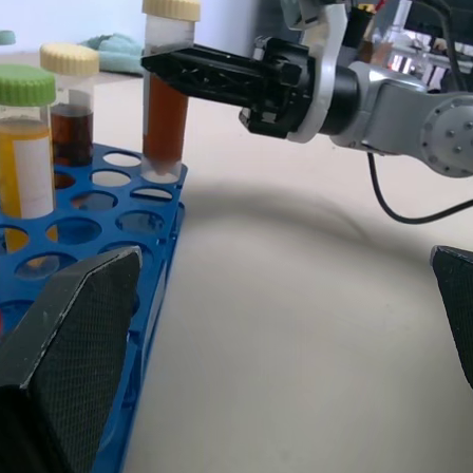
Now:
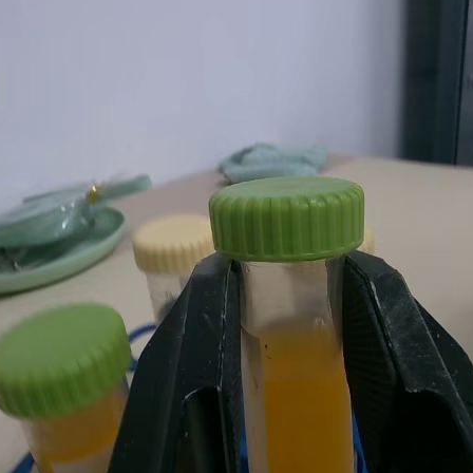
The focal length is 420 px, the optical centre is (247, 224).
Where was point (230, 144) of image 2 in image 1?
[89, 28]
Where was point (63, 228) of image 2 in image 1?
out of view
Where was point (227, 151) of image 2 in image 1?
[85, 35]
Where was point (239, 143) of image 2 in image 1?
[97, 29]
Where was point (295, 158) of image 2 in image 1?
hidden
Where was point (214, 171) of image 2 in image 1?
hidden
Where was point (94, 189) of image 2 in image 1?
out of view
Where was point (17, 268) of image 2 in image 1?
out of view
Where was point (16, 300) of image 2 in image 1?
out of view
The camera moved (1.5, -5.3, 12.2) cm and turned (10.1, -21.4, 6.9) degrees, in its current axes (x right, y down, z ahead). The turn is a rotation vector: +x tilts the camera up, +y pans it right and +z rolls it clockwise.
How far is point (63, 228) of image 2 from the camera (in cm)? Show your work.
Match in image 1: out of view, so can't triangulate
Depth by eye ~ 41.6 cm
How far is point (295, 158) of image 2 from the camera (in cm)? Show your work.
Match in image 1: hidden, so can't triangulate
Depth by eye ~ 66.5 cm
